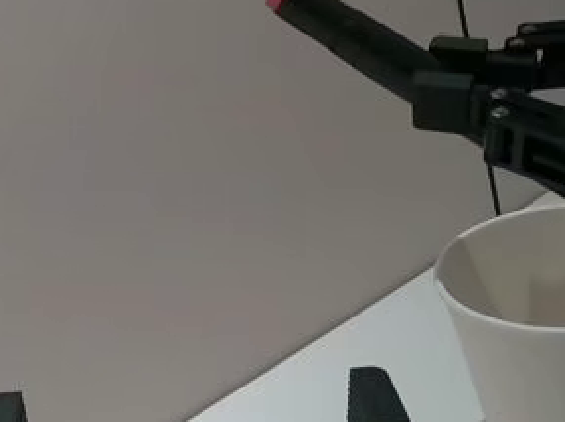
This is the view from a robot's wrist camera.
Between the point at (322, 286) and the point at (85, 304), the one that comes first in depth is the point at (85, 304).
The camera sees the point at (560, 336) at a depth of 26.4 cm.
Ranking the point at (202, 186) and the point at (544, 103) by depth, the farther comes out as the point at (202, 186).
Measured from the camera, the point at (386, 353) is 45.6 cm away.
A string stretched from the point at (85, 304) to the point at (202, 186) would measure 8.6 cm.
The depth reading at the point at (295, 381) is 44.5 cm.
